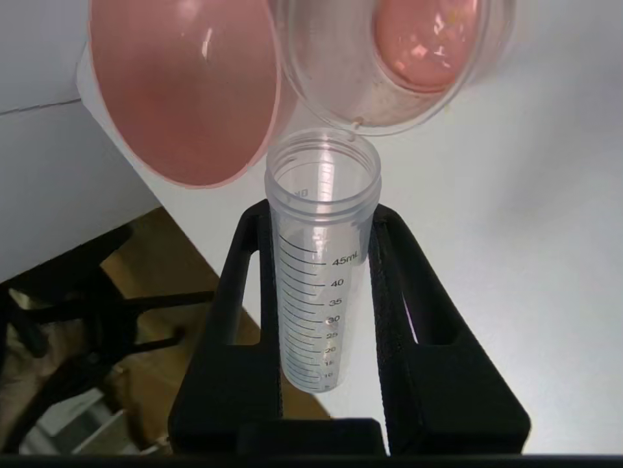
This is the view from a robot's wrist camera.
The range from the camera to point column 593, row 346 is 0.272 m.
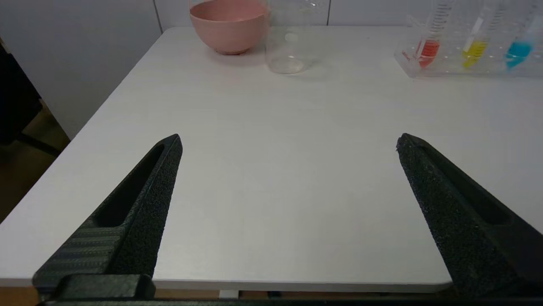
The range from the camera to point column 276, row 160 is 0.325 m.
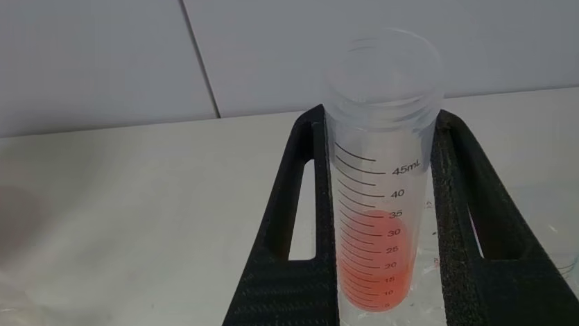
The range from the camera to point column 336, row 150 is 0.119 m.
